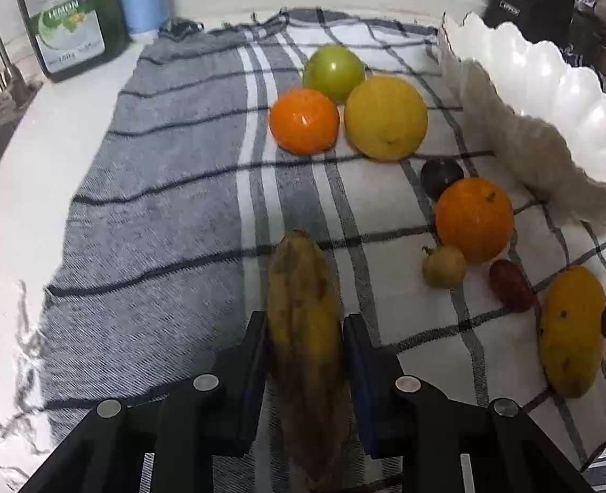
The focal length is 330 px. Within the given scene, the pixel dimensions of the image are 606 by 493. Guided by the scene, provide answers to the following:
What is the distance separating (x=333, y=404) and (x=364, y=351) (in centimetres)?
2.2

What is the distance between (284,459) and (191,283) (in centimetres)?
9.5

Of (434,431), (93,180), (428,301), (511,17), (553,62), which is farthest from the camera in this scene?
(511,17)

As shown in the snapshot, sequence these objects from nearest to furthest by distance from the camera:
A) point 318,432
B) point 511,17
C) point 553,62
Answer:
1. point 318,432
2. point 553,62
3. point 511,17

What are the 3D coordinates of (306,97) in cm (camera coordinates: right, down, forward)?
(0.2, -9.3, 19.0)

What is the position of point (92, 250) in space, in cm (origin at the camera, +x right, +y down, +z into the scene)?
(-12.2, 0.3, 16.2)

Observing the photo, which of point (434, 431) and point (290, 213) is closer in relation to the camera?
point (434, 431)

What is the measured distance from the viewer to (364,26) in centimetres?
33.3

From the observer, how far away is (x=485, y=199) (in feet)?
0.496

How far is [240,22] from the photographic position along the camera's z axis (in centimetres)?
33.9

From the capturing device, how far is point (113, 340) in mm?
140

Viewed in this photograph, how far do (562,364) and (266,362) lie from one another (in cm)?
14.9

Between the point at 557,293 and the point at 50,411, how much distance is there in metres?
0.277

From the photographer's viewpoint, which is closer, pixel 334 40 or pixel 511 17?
pixel 334 40

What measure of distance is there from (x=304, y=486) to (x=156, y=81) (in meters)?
0.320

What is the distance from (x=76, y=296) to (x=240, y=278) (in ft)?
0.315

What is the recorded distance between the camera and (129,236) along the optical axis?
0.170m

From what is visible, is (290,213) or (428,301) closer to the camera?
(428,301)

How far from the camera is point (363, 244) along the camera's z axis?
17.7cm

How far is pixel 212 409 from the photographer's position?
0.229ft

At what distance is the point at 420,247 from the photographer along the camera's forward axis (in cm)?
17.8

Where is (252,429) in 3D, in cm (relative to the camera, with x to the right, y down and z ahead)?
(-1.2, 4.4, 6.9)

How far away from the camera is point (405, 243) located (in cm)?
17.9
